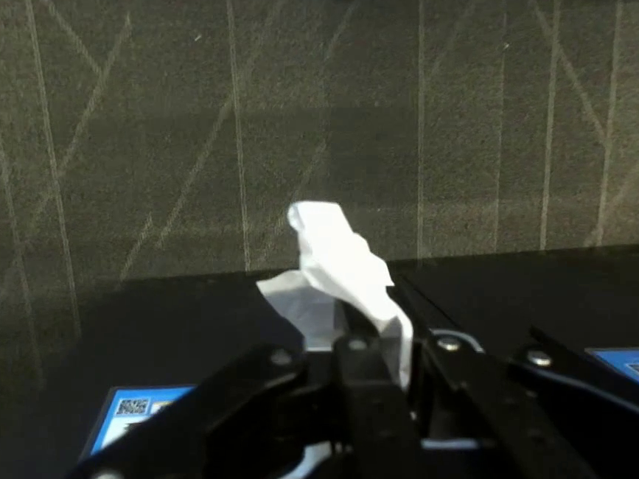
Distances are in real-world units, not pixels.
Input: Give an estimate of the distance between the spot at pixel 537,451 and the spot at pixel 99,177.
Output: ~889 millimetres.
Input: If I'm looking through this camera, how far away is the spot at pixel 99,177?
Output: ~871 millimetres.
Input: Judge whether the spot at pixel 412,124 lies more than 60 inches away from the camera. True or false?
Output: False.
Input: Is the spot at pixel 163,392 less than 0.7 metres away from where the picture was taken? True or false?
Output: True.
